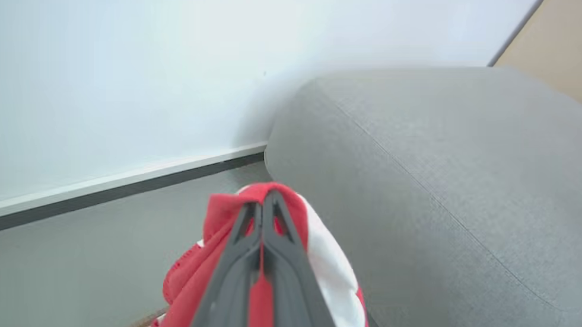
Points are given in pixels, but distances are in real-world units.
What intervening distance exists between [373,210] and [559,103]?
0.712 m

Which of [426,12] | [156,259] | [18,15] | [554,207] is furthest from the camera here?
[426,12]

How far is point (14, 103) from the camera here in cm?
36.0

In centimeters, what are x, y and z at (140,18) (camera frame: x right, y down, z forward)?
(-21.6, -21.1, 40.7)

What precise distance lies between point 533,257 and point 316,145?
338 millimetres

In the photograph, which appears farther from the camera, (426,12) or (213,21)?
(426,12)

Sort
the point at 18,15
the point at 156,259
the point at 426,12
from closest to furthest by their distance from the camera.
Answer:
the point at 18,15 < the point at 156,259 < the point at 426,12

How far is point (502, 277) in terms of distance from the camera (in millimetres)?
363

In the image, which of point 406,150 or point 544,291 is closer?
point 544,291

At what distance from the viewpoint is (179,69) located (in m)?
0.494

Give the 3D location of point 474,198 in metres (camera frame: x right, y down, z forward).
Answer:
(0.251, 0.049, 0.415)

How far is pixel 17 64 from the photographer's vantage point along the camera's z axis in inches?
13.37

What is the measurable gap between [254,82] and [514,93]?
1.992 ft

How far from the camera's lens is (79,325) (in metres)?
0.395

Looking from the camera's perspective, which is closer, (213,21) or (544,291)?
(544,291)

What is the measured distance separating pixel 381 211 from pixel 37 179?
1.894 ft

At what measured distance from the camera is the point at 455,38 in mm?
1019

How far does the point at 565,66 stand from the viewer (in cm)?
121.0

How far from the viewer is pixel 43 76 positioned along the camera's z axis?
367mm

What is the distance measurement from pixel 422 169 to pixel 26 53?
1.851 ft

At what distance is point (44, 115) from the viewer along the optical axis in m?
0.396

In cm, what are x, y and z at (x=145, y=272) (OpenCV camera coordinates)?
(-27.1, 20.2, 49.3)

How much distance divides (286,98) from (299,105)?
16.5cm
